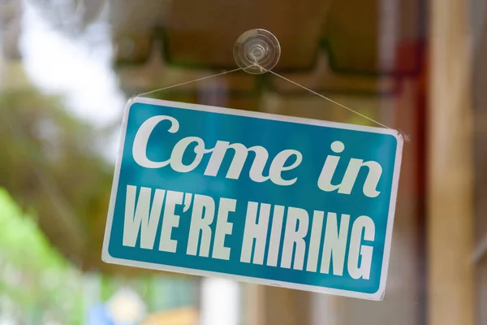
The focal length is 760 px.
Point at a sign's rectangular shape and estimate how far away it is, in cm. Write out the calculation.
Position in the image: (253, 198)
Opposite edges: (114, 179), (392, 215)
Size in the image = sqrt((392 - 114)^2 + (215 - 179)^2) = 280 px
Physical size: about 24.9 cm
Depth = focal length * physical size / size in the image = 760 * 24.9 / 280 = 67.6 cm
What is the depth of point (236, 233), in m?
0.668
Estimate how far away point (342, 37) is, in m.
0.758
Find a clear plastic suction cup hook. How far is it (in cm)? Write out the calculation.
Position in the image: (256, 51)
Opposite edges: (234, 57), (280, 45)
Size in the image = sqrt((280 - 234)^2 + (57 - 45)^2) = 48 px
Physical size: about 4.6 cm
Depth = focal length * physical size / size in the image = 760 * 4.6 / 48 = 72.8 cm
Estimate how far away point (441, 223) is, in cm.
71.5
